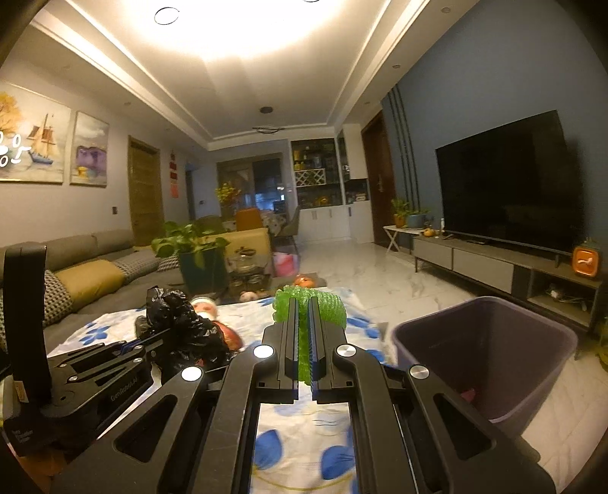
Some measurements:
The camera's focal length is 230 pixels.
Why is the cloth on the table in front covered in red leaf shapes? The leaf shapes on the cloth are actually blue, not red.
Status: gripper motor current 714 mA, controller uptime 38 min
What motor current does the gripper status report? The gripper motor current is reported as 714 mA.
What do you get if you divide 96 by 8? Dividing 96 by 8 gives 12.
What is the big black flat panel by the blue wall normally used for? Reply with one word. Watching
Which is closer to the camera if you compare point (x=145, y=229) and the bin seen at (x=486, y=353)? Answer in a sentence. When point (x=145, y=229) and the bin seen at (x=486, y=353) are compared by distance to the camera, the closer is the bin seen at (x=486, y=353).
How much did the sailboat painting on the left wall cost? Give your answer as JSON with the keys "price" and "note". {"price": null, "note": "The photo can't show what the painting cost."}
